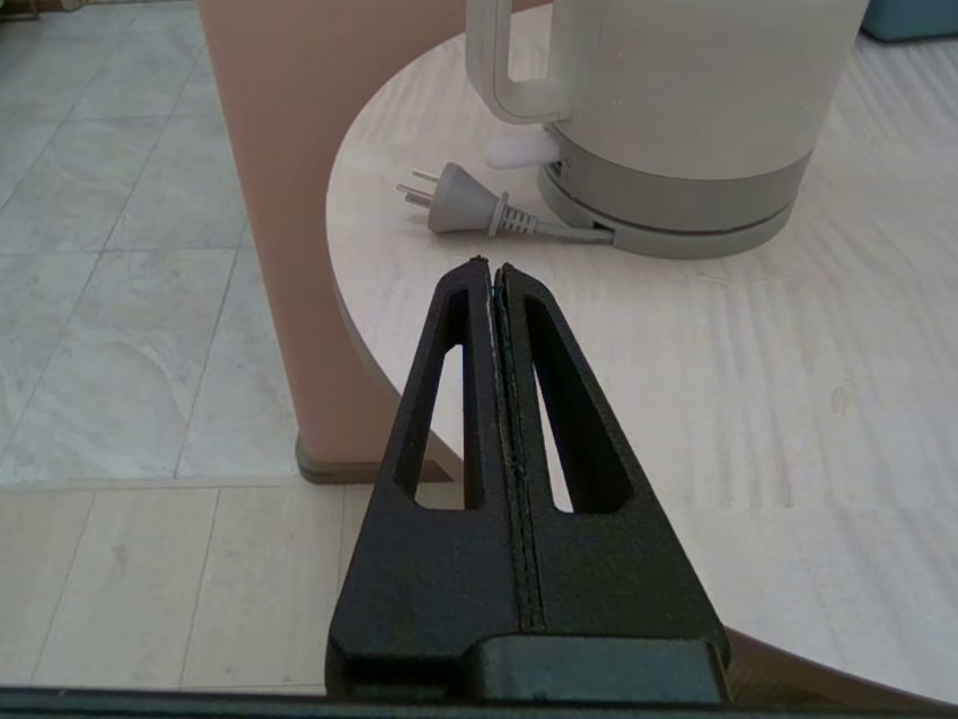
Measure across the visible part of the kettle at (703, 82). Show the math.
True size ≈ 15.7 cm
Endpoints: (472, 82), (836, 82)
Size in pixels = 836 - 472 = 364 px
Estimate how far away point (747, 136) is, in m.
0.312
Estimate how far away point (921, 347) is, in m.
0.310
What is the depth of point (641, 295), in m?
0.338
